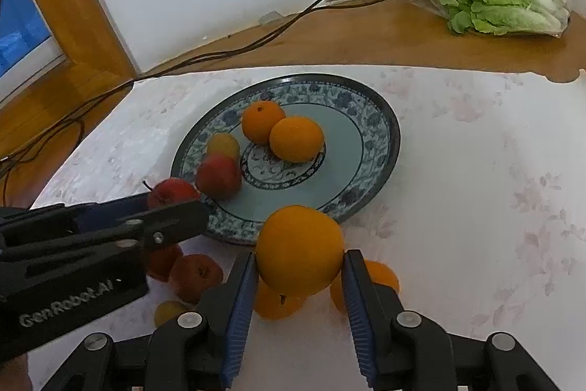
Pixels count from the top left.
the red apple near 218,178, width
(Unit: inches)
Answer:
Something like 1.3 in.
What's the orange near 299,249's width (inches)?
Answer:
About 1.2 in, judging by the image.
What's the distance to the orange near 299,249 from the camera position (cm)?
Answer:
Roughly 10.7 cm.
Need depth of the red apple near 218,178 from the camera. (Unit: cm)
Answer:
20.8 cm.
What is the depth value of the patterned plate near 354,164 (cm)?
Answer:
Roughly 22.1 cm.
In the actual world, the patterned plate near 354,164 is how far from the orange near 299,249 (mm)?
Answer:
It's about 125 mm.
